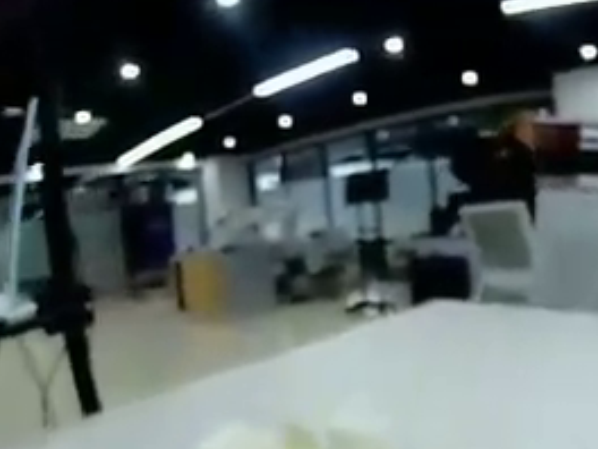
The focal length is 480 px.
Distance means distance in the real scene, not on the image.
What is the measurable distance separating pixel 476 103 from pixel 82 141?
4744mm

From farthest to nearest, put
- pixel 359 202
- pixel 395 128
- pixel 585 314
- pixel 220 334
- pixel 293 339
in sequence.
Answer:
1. pixel 395 128
2. pixel 359 202
3. pixel 220 334
4. pixel 293 339
5. pixel 585 314

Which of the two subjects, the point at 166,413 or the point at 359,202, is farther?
the point at 359,202

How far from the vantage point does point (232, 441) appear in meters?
0.26

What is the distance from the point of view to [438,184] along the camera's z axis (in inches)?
216.75

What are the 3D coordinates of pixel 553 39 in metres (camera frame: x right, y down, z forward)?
(2.620, -2.114, 4.351)

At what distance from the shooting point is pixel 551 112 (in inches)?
185.54

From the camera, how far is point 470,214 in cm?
215.2

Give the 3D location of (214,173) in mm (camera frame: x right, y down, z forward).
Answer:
(-1013, -637, 5755)

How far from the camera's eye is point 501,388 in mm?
504

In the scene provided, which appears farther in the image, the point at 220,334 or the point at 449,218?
the point at 449,218

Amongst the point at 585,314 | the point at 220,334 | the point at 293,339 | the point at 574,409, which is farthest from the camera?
the point at 220,334

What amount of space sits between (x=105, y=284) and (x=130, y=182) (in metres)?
1.31

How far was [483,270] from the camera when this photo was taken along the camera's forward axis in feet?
7.34

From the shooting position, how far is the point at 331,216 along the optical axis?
225.84 inches

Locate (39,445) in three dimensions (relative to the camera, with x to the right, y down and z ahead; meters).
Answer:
(-0.301, 0.235, 0.448)

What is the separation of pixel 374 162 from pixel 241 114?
5.584 ft

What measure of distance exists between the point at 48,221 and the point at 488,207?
1.81m

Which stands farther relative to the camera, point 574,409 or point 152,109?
point 152,109

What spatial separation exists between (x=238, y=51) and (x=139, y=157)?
1957 mm

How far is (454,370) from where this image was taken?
59.0 cm

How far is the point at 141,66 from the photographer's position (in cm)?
453.5

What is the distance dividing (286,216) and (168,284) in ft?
5.47
